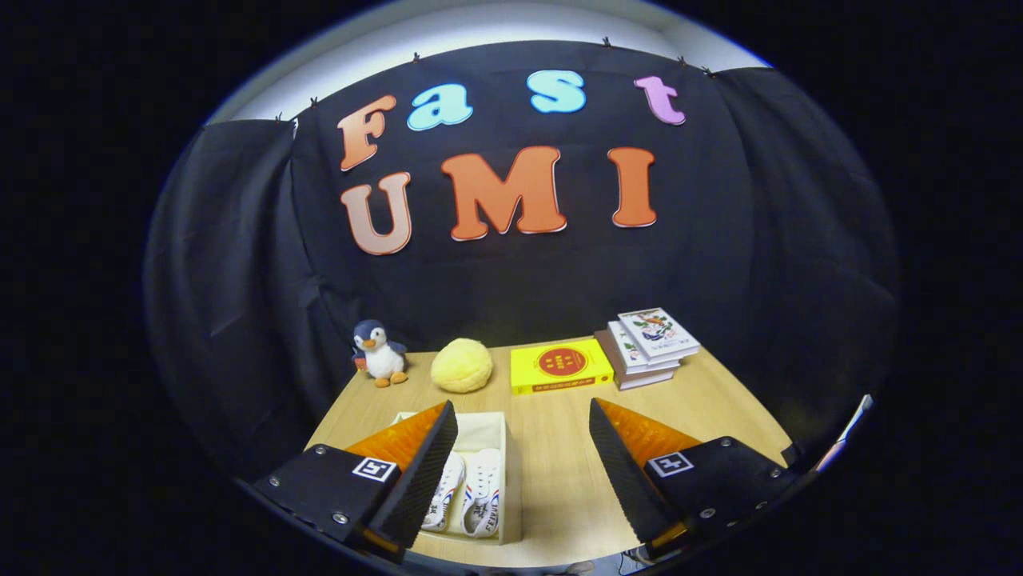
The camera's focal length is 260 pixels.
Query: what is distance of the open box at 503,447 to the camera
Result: about 30.1 centimeters
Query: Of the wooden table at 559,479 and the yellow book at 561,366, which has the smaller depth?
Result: the wooden table
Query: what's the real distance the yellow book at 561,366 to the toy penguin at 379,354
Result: about 50.4 centimeters
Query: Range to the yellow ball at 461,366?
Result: about 60.4 centimeters
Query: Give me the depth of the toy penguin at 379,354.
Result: about 64.8 centimeters
